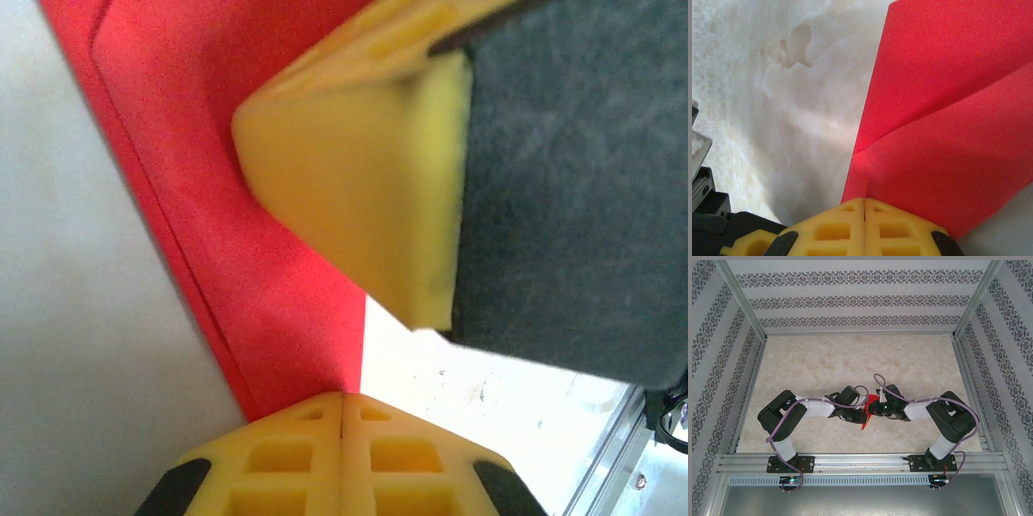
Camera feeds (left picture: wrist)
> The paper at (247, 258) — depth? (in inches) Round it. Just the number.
3
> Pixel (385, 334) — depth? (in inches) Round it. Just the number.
4
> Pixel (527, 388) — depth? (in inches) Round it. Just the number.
6
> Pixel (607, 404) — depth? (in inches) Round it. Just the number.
8
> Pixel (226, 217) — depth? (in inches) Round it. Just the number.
3
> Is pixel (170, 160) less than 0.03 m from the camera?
nope
